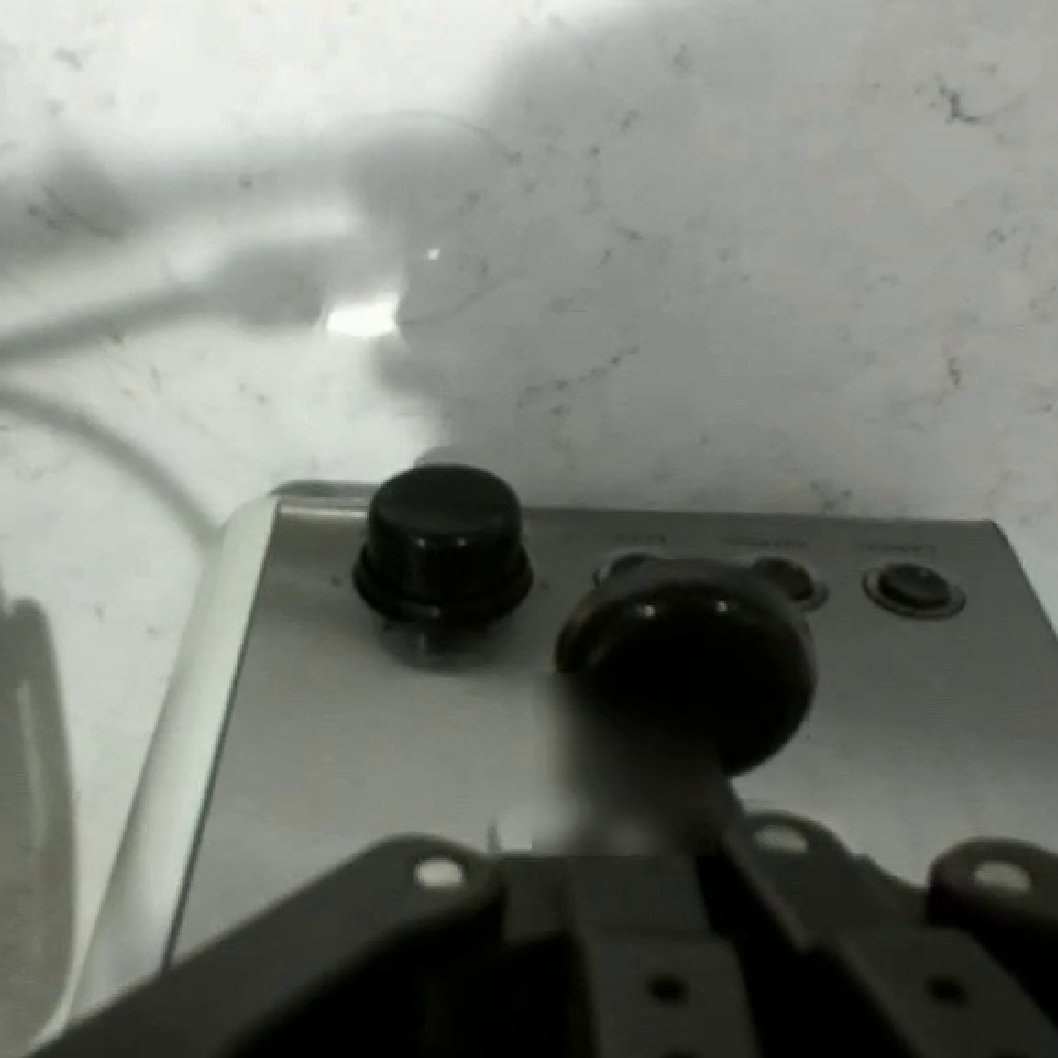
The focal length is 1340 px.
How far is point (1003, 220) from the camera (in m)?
0.233
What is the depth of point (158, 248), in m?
0.246
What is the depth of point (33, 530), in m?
0.287
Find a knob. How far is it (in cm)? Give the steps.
Location: (444, 562)
Endpoints: (442, 464), (442, 626)
Apparent size = 626 - 464 = 162 px
Real size ≈ 2.8 cm
Depth = focal length * real size / apparent size = 1340 * 2.8 / 162 = 23.2 cm
